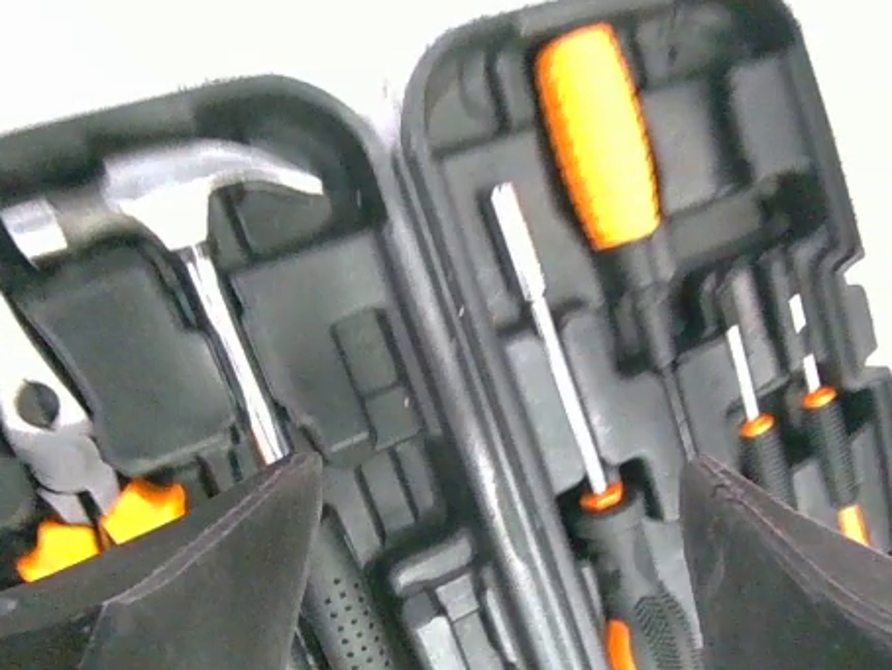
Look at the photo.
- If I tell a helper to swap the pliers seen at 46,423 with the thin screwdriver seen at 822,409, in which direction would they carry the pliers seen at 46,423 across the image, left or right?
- right
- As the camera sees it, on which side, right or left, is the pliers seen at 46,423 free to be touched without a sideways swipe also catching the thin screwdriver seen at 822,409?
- left
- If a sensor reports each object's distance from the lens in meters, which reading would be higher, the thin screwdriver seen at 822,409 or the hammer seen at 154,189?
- the thin screwdriver
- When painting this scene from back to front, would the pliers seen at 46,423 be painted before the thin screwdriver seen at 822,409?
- no
